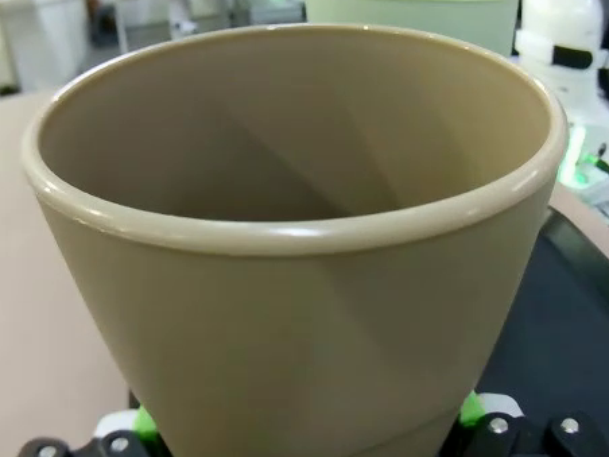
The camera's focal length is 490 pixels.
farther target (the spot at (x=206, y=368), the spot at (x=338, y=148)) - the spot at (x=338, y=148)
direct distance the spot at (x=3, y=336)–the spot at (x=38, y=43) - 328 cm
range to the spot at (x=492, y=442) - 9 cm
